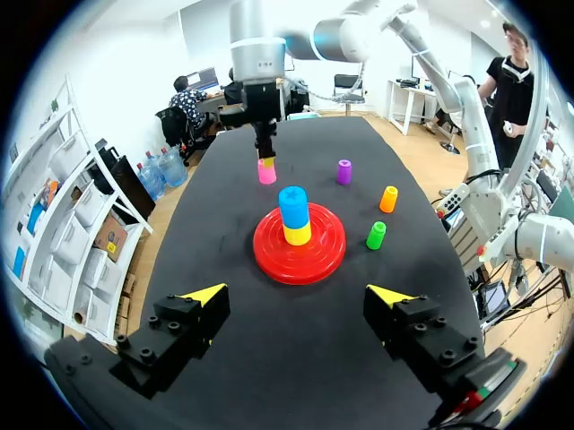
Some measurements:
Question: Pixel (255, 341) or the green cylinder at pixel (377, 235), which one's closer?
Answer: Pixel (255, 341).

Question: Any idea how far the green cylinder at pixel (377, 235) is from pixel (255, 341)? In cm, please. Round it. Spell it out.
Answer: Twenty-six centimetres.

Question: Which of pixel (319, 84) and pixel (449, 234) is at the greater distance from the camera?
Answer: Pixel (319, 84).

Question: Work out how far pixel (319, 84) is from pixel (239, 202). In cm, please. Round it. Spell it out.
Answer: Two hundred ninety-one centimetres.

Question: Tell me the distance between pixel (449, 234) and pixel (181, 259). In cm, please. Round it. Spell it out.
Answer: Seventy-nine centimetres.

Question: I'm trying to tell which is farther from the camera, pixel (273, 305) or pixel (181, 259).
Answer: Pixel (181, 259).

Question: Is pixel (239, 202) or pixel (333, 228) the nearer one?
Answer: Pixel (333, 228).

